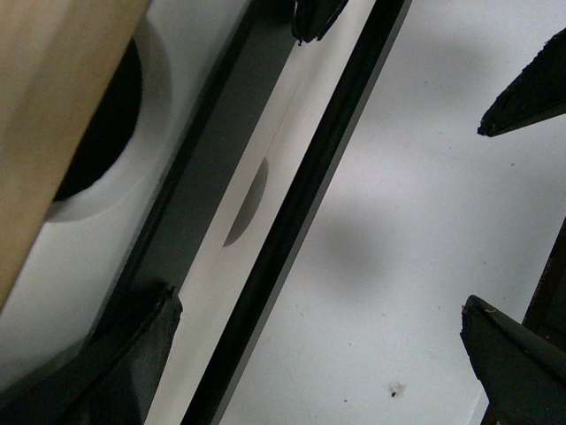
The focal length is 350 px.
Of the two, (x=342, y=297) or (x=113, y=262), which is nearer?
(x=113, y=262)

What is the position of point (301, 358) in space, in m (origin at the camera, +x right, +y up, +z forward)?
(0.013, -0.101, 0.255)

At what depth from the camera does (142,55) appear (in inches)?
2.64

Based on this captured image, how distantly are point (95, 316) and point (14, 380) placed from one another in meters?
0.02

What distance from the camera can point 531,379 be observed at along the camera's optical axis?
7.6 centimetres

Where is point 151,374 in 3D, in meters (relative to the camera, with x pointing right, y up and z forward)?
(-0.032, -0.038, 0.085)

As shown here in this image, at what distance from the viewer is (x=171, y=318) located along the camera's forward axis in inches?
3.73

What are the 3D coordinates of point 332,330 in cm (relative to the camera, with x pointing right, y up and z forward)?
(3.5, -8.1, 25.3)

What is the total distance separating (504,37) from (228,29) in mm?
257

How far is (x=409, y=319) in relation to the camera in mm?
243

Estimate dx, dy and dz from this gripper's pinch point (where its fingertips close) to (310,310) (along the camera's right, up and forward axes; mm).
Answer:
(12, -46, 156)

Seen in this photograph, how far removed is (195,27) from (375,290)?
0.22m

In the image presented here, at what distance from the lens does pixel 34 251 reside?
62mm

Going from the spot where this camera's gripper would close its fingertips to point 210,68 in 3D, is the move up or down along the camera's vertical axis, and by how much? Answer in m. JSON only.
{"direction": "up", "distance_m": 0.056}

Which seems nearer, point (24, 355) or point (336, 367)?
point (24, 355)

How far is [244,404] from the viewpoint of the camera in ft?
0.85

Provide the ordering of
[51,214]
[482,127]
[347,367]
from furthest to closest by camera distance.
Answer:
[347,367], [482,127], [51,214]

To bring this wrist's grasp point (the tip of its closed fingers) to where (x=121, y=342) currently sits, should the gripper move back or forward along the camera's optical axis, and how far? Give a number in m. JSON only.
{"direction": "back", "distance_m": 0.027}

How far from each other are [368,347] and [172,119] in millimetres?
219

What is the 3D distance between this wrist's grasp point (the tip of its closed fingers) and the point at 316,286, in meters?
0.16

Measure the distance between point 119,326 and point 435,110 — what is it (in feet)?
0.83

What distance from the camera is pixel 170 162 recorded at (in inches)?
3.20

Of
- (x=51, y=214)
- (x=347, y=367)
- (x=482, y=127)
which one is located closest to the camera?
(x=51, y=214)

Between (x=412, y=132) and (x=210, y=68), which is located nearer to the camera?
(x=210, y=68)

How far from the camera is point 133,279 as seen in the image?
0.08m

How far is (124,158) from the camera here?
7.3 centimetres

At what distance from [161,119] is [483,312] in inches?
3.61
